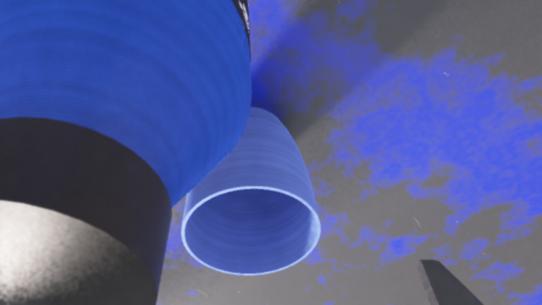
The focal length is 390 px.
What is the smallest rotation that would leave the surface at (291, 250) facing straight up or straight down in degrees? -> 90°
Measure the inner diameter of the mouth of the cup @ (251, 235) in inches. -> 2.1 in
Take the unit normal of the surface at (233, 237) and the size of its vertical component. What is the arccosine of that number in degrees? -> 87°
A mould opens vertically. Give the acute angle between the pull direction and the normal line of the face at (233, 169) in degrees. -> 89°
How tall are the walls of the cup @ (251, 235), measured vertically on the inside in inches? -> 2.4 in
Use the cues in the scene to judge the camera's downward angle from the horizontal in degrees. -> 50°
